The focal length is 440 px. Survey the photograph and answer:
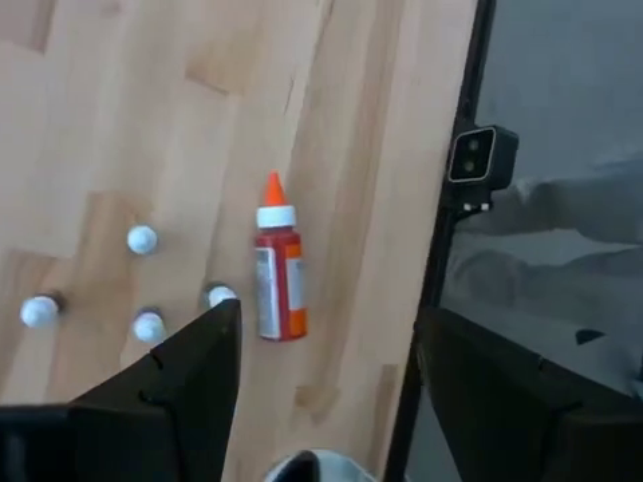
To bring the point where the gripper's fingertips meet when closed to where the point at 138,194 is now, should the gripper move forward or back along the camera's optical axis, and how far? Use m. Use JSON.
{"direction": "forward", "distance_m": 0.185}

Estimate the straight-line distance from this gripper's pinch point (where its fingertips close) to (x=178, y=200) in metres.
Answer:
0.227

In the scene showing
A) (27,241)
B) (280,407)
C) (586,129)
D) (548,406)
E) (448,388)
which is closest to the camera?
(548,406)

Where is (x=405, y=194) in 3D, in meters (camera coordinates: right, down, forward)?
(0.070, -0.039, 0.375)

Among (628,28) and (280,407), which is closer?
(280,407)

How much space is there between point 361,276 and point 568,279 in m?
0.698

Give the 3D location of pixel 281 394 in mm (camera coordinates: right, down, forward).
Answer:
(-32, 120, 338)

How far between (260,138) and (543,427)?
294 millimetres

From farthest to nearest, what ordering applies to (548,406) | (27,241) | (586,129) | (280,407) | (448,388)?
1. (586,129)
2. (280,407)
3. (27,241)
4. (448,388)
5. (548,406)

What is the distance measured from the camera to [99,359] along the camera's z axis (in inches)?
11.32

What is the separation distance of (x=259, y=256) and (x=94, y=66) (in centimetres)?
17.0

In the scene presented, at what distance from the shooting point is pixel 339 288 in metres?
0.354

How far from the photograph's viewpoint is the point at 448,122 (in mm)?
390

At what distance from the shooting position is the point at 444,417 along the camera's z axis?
0.092m

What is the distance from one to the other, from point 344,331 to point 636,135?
1.843m

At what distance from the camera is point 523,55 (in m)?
1.485

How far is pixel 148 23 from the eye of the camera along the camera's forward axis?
294 millimetres

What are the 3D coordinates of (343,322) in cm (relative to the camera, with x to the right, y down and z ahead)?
(1.7, 6.6, 35.6)

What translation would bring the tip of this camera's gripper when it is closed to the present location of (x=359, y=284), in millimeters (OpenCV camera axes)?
(27, 16, 251)

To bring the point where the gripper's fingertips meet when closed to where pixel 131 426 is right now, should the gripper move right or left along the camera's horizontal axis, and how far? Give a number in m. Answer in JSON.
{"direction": "left", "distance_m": 0.024}

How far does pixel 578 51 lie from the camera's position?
5.158 feet

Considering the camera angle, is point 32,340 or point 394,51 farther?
point 394,51

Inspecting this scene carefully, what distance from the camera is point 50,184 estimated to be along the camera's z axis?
274 mm

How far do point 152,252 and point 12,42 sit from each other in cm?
15.9

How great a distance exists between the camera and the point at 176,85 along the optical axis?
0.302m

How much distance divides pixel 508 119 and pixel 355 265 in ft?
4.373
